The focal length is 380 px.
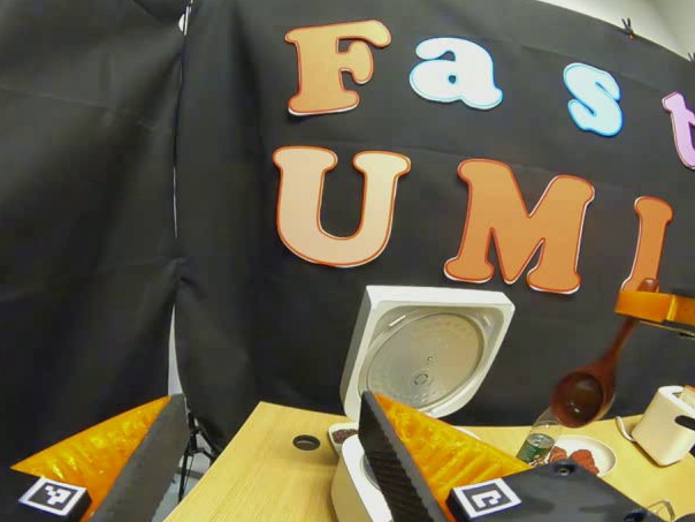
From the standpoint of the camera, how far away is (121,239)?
0.701 metres

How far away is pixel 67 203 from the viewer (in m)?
0.526

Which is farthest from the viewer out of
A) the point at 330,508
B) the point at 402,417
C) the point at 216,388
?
the point at 216,388

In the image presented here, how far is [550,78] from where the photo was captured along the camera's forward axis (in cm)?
77.0

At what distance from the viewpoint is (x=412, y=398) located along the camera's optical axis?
0.530 m

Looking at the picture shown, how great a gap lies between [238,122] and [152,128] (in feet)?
0.766

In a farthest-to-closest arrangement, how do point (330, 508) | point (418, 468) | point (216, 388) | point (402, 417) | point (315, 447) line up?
point (216, 388) > point (315, 447) > point (330, 508) > point (402, 417) > point (418, 468)

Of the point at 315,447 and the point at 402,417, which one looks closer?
the point at 402,417

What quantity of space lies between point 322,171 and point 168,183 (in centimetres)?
41.2

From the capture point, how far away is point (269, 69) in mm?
853

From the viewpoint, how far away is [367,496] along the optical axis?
35.9cm

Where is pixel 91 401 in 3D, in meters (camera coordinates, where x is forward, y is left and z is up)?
(0.600, 0.532, -0.360)

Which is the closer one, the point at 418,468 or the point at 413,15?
the point at 418,468

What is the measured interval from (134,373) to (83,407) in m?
0.190

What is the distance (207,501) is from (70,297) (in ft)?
1.620

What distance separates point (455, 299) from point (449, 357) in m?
0.111

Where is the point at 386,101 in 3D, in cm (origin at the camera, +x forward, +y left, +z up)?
(82.9, -11.1, 43.8)

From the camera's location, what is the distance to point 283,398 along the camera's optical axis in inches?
38.91

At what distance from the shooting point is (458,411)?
86.5 cm

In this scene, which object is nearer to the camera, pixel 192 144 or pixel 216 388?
pixel 192 144

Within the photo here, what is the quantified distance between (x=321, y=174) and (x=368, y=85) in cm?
29.0

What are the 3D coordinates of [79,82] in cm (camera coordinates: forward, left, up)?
(49.7, 50.3, 40.4)

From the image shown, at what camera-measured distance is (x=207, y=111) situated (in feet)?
2.877
